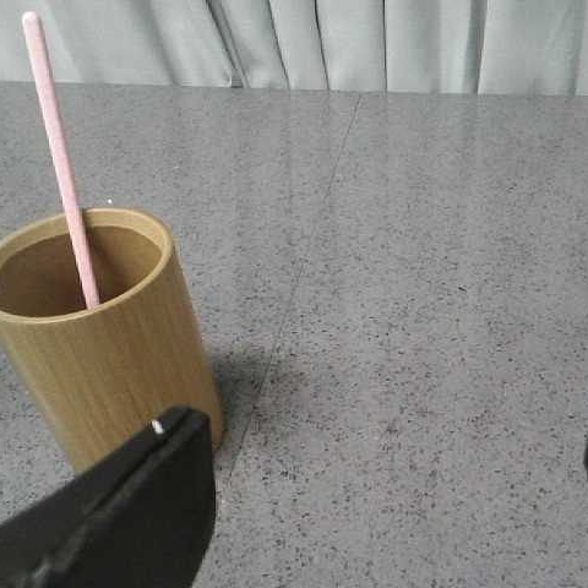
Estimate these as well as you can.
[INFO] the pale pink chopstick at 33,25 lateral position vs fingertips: 15.9 cm to the left.
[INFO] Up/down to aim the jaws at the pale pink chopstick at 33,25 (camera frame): Up.
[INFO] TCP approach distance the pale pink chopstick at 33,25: 19.2 cm.
